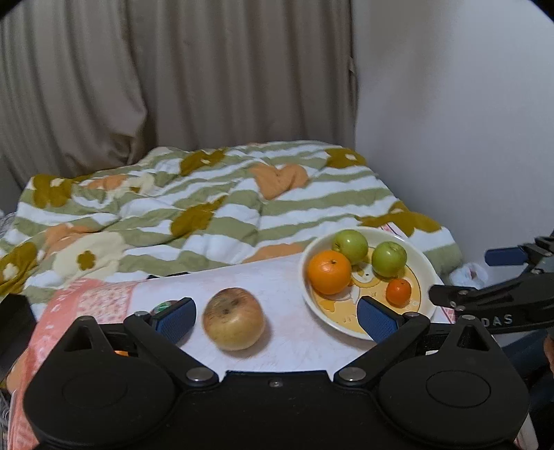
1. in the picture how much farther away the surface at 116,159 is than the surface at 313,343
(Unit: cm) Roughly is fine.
88 centimeters.
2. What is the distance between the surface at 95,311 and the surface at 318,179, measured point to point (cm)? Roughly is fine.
84 centimeters.
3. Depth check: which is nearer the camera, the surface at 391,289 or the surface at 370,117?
The surface at 391,289.
